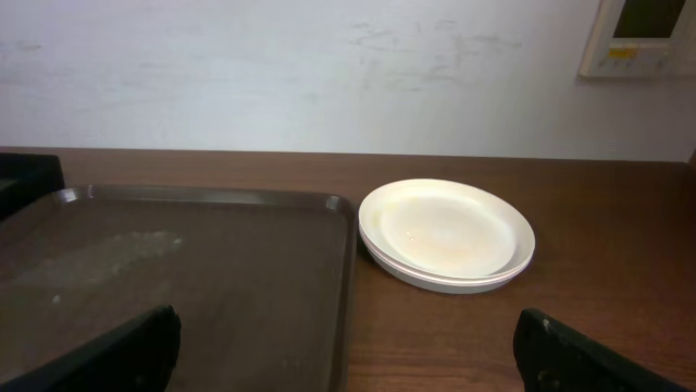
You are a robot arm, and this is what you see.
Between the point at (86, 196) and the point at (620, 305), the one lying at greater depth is the point at (86, 196).
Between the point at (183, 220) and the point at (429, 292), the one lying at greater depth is the point at (183, 220).
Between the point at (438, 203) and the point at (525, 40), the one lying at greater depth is the point at (525, 40).
